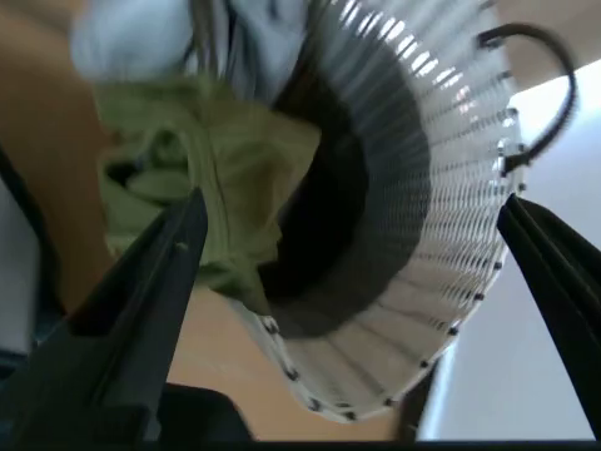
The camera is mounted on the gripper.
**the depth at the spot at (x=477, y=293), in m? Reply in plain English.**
Around 0.375 m.

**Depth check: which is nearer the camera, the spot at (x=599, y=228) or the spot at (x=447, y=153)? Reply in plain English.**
The nearer one is the spot at (x=447, y=153).

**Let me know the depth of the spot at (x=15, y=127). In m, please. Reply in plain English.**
Roughly 0.607 m.

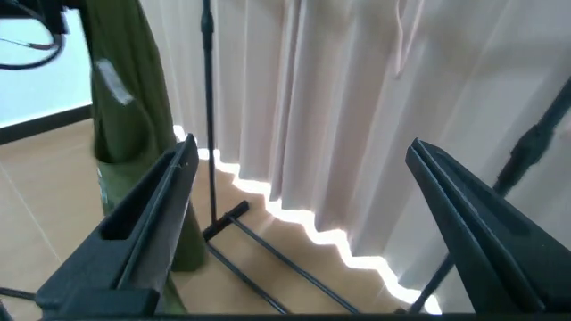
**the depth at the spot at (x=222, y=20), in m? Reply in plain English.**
Around 0.952 m.

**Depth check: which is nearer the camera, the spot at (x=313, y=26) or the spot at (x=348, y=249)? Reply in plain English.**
The nearer one is the spot at (x=313, y=26).

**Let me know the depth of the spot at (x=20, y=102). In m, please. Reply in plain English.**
Roughly 1.514 m.

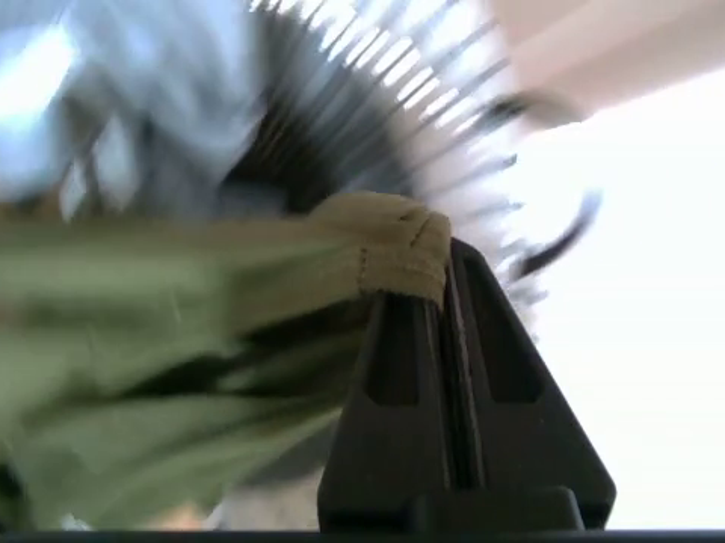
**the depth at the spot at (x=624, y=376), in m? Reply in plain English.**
Around 0.635 m.

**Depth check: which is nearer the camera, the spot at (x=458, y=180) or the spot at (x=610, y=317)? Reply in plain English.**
The nearer one is the spot at (x=458, y=180).

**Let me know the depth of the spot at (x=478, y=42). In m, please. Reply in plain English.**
Roughly 0.396 m.

